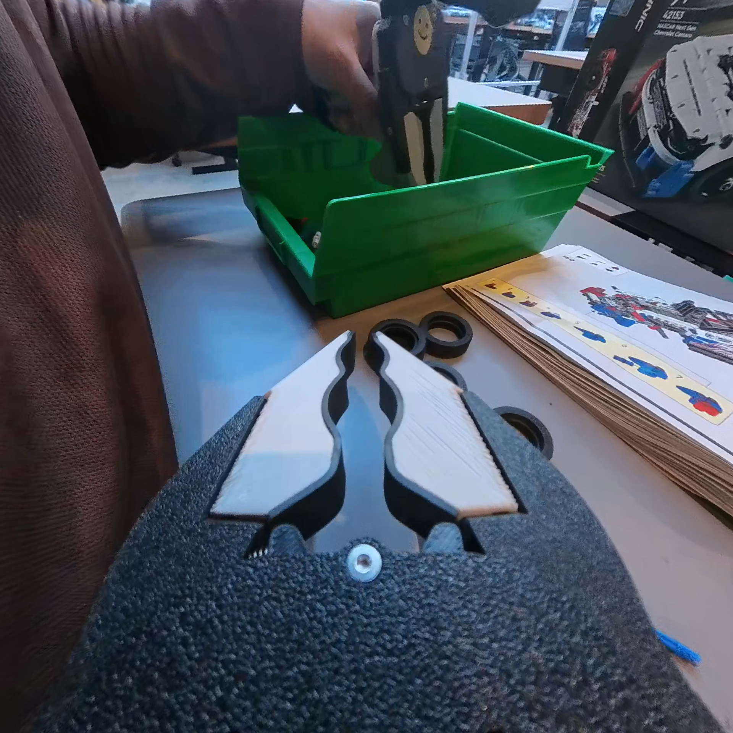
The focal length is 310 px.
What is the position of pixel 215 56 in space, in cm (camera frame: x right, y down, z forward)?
(-13.1, -26.8, 26.5)

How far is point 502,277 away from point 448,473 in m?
0.280

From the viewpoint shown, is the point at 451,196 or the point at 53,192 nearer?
the point at 53,192

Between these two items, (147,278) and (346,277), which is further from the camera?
(147,278)

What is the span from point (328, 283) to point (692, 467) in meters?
0.251

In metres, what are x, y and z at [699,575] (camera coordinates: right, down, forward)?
(0.169, 0.106, 0.156)

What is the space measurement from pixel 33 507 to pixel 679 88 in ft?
2.251

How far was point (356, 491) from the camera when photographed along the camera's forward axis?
0.176m

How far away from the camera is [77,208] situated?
14.0cm

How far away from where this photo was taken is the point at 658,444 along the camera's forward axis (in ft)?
0.612

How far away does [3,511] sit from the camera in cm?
9.5

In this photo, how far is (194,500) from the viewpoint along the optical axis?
65 mm

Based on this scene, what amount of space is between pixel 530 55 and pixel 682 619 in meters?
2.411

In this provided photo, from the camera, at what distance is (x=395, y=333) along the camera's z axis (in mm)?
241

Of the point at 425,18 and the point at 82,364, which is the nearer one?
the point at 82,364

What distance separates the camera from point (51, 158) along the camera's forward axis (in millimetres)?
132

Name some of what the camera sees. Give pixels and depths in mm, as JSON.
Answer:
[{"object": "open instruction booklet", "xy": [619, 349], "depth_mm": 218}, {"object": "grey tabletop", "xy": [222, 317], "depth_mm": 265}]

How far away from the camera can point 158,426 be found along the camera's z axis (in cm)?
17.5
